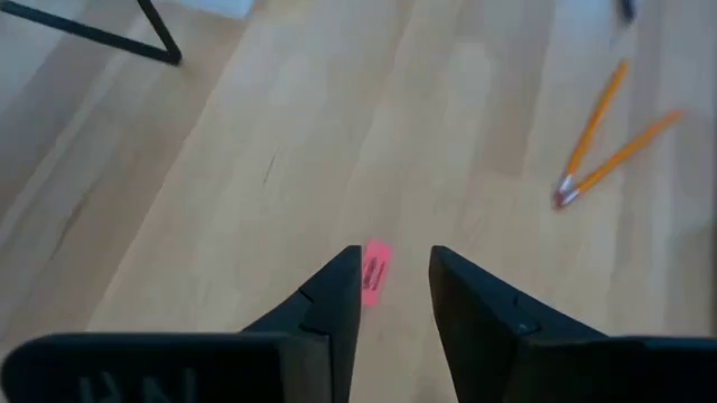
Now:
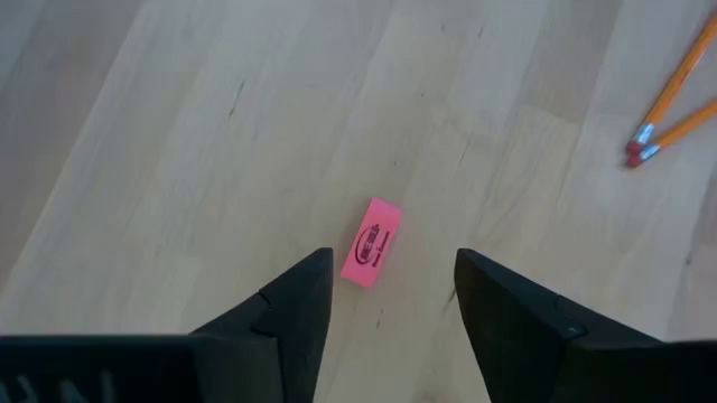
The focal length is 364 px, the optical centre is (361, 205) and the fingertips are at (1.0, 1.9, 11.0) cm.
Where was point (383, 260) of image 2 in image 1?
[380, 285]
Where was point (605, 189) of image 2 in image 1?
[542, 228]
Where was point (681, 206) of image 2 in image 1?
[602, 236]
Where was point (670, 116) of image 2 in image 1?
[585, 168]
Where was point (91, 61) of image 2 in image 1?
[163, 148]
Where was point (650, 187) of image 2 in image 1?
[576, 223]
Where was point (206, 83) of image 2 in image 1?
[247, 159]
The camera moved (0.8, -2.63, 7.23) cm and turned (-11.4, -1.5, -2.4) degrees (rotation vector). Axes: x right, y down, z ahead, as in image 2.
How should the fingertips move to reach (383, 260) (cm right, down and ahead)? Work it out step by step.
Same point in image 1: (380, 285)
Lens distortion: small
Without the rotation = (380, 285) rotated by (11.4, 1.5, 2.4) degrees = (387, 212)
Parallax in y = 212 - 260 = -48 px
Pixels from centre = 212 - 205 = 7 px
Depth = (focal length * move down - pixels from centre * move ahead) / parallax = (364 * (-2.63) - 7 * 7.23) / (-48) = (-957.32 - 50.61) / (-48) = -1007.93 / (-48) = 21.0 cm
Right of the camera = (x - centre x) * depth / focal length = (383 - 361) * 21.0 / 364 = 1.3 cm
Down from the camera = (y - centre y) * depth / focal length = (260 - 205) * 21.0 / 364 = 3.2 cm
From the fingertips = (right, down, depth) - fingertips = (1.3, 3.2, 21.0) - (1.0, 1.9, 11.0) = (0.3, 1.3, 10.0) cm
Is that point where the fingertips would close? no
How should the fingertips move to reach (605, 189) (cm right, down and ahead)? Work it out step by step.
Same point in image 1: (542, 228)
Lens distortion: small
Without the rotation = (542, 228) rotated by (11.4, 1.5, 2.4) degrees = (555, 163)
Parallax in x = 555 - 605 = -50 px
Pixels from centre = 555 - 361 = 194 px
Depth = (focal length * move right - pixels from centre * move ahead) / parallax = (364 * 0.8 - 194 * 7.23) / (-50) = (291.2 - 1402.62) / (-50) = -1111.42 / (-50) = 22.2 cm
Right of the camera: about 15.1 cm
Down from the camera: about -1.0 cm
From the fingertips = (right, down, depth) - fingertips = (15.1, -1.0, 22.2) - (1.0, 1.9, 11.0) = (14.1, -2.9, 11.2) cm
Is that point where the fingertips would close? no
